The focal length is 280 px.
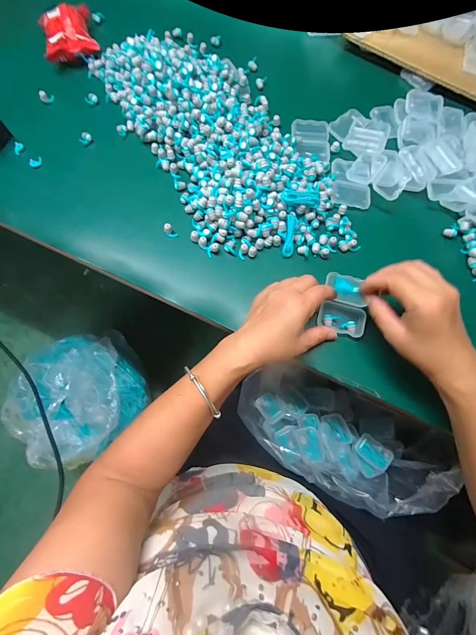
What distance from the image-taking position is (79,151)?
428 mm

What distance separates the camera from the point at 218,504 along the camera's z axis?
12.68 inches

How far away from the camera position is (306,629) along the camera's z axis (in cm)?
19.2

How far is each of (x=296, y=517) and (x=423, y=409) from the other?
0.624ft

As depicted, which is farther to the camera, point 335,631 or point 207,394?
point 207,394

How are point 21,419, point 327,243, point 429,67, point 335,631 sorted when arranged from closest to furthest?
1. point 335,631
2. point 327,243
3. point 429,67
4. point 21,419

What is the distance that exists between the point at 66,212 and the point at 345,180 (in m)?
0.391

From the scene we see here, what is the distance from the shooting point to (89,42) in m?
0.460

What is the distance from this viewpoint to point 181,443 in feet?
0.954

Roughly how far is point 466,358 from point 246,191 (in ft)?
0.958

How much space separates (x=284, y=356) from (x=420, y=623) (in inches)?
29.56

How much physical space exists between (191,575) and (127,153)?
513 mm

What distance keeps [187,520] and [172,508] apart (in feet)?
0.252

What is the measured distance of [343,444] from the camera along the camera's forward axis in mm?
474

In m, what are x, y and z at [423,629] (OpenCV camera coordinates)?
(0.389, 0.654, 0.579)

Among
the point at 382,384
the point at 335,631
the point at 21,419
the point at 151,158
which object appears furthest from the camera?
the point at 21,419

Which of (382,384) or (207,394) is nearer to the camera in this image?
(207,394)

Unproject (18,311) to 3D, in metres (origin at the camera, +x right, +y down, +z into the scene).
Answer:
(-1.072, -0.026, 1.374)

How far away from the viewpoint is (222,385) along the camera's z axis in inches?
11.46

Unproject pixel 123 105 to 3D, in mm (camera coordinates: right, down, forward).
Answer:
(-170, -313, 429)

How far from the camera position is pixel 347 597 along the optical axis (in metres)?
0.225

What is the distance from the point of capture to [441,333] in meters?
0.254

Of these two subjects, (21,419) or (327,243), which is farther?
(21,419)
